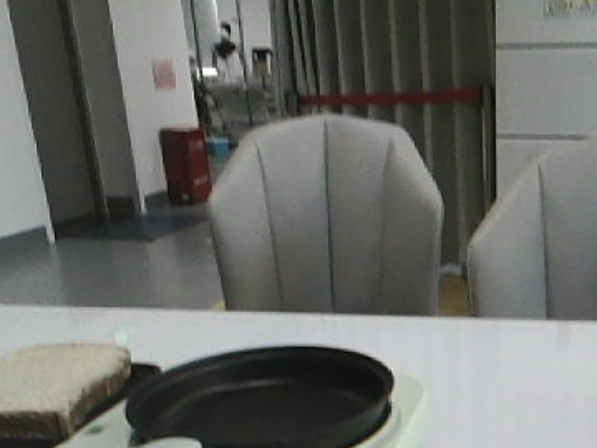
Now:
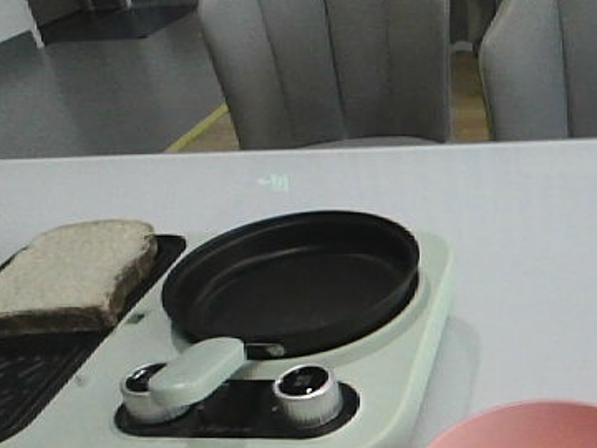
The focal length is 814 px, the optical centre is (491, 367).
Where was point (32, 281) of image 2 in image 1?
out of view
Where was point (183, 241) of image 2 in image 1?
[158, 369]
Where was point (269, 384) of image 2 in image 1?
out of view
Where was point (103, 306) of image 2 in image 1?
[64, 412]
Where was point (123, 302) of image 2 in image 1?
[85, 416]
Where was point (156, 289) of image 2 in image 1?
[121, 404]
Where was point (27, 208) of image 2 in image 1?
[5, 346]
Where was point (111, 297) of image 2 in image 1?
[74, 407]
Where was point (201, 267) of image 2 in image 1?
[172, 388]
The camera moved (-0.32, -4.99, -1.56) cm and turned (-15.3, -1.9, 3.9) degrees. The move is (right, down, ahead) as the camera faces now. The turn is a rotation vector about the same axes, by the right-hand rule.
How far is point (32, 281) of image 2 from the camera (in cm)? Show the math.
Same point in image 1: out of view, so can't triangulate
Depth ~ 54.9 cm
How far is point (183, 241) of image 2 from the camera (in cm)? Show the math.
Same point in image 1: (158, 369)
Lens distortion: small
With the camera's turn undone = (158, 369) rotated by (15.3, 1.9, -3.9) degrees = (173, 171)
Disparity in y = 171 - 241 = -70 px
Pixels from centre = 171 - 367 = -196 px
Depth = (focal length * move down - pixels from centre * move ahead) / disparity = (814 * (-4.99) - (-196) * (-1.56)) / (-70) = (-4061.86 - 305.76) / (-70) = -4367.62 / (-70) = 62.4 cm
